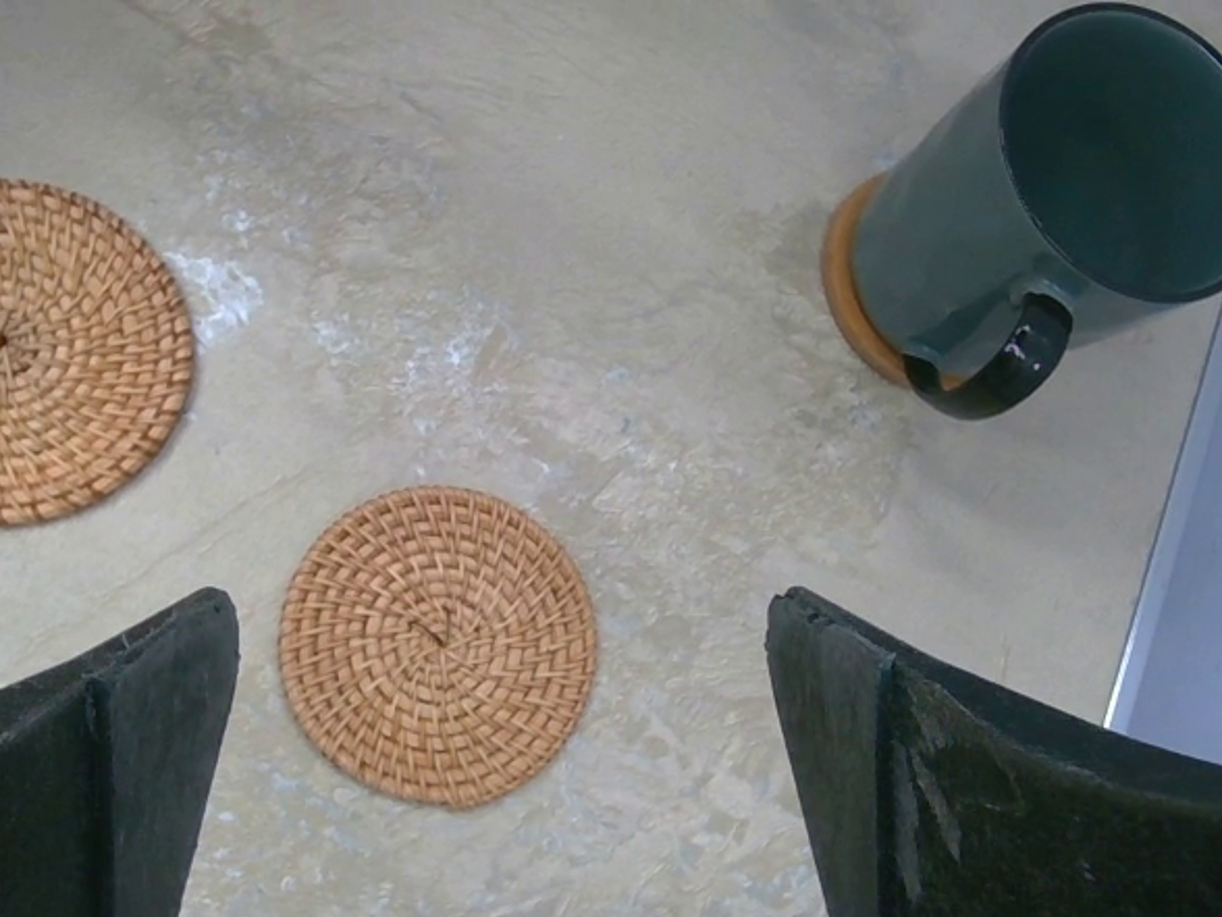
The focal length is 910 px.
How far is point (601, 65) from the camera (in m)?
0.33
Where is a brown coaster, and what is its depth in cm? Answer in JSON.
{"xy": [1, 344], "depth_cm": 27.1}
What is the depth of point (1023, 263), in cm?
24.7
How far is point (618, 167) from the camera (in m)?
0.32
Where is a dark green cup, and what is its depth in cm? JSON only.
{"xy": [1073, 213], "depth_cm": 31.6}
